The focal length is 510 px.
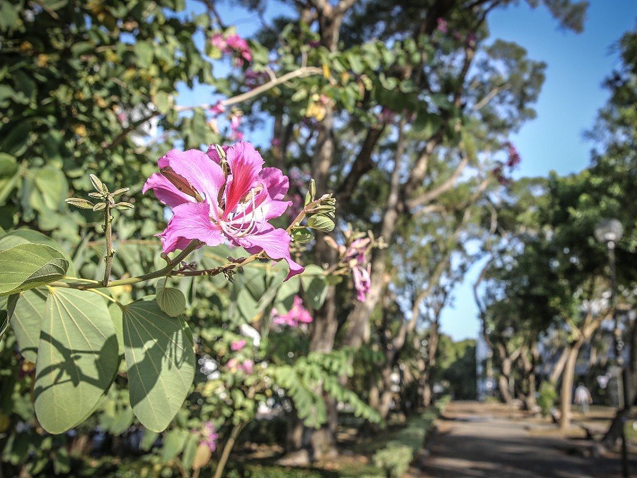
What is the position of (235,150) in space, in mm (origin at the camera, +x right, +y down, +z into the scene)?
(-110, -118, 683)

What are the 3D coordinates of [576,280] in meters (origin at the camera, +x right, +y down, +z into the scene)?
(7.08, 1.13, 13.72)

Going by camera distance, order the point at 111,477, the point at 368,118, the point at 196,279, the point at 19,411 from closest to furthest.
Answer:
the point at 196,279 → the point at 19,411 → the point at 368,118 → the point at 111,477

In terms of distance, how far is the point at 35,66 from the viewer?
2.15 m

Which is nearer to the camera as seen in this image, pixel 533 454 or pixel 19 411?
pixel 19 411

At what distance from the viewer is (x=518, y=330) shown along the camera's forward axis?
24.5 m

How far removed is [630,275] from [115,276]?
14502 millimetres

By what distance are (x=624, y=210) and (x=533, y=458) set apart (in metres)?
6.34

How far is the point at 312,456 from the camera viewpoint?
28.3ft

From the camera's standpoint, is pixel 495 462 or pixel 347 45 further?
pixel 495 462

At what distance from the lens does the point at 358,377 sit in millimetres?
17738

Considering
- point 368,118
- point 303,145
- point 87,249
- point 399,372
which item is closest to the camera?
point 87,249

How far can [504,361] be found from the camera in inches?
1033

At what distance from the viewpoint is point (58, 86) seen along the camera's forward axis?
2.22m

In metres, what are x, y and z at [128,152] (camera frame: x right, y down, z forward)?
(-0.90, -0.41, 2.48)

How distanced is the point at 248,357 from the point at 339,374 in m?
1.14

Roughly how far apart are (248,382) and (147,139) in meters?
1.94

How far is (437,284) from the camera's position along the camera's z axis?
20.0 meters

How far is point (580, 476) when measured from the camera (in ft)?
29.2

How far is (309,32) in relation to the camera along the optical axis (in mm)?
2790

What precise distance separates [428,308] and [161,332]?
71.0 feet

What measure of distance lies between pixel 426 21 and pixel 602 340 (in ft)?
95.2
